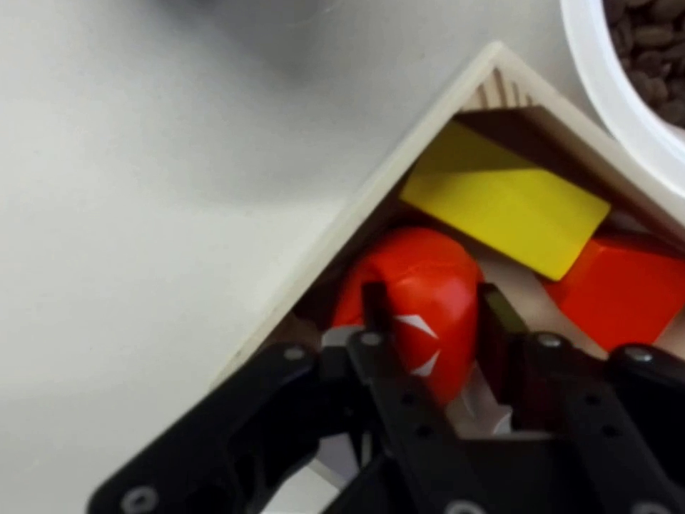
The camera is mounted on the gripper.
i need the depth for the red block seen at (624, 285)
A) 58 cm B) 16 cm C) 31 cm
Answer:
B
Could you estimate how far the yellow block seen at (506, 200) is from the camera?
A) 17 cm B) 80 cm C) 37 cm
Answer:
A
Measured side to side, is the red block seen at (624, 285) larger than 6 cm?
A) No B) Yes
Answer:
A
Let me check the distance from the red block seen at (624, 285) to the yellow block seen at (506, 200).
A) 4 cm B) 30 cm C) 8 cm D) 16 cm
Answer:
A
